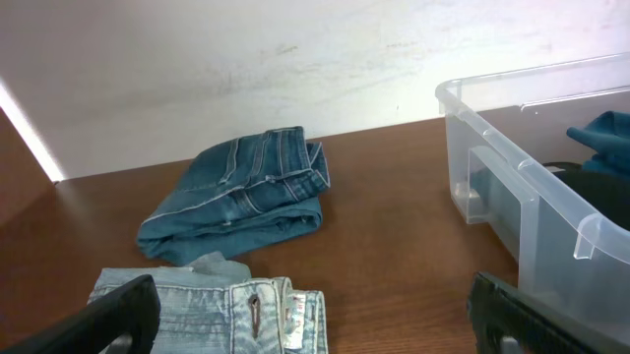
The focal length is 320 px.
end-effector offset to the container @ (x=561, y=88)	27.5 cm to the right, then 0.6 cm up, then 29.1 cm forward
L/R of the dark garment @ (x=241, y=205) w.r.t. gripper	left
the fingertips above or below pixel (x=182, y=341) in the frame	above
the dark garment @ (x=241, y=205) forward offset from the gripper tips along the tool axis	24.4 cm
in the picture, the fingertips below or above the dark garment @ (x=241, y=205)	below
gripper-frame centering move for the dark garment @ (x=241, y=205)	8.5 cm to the left, then 11.7 cm down
